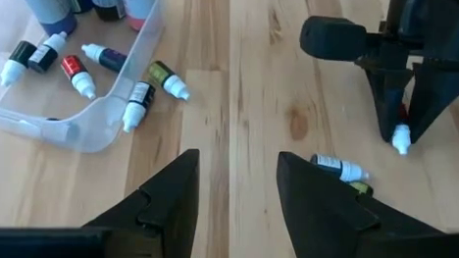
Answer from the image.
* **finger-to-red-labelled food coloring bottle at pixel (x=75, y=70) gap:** 256 mm
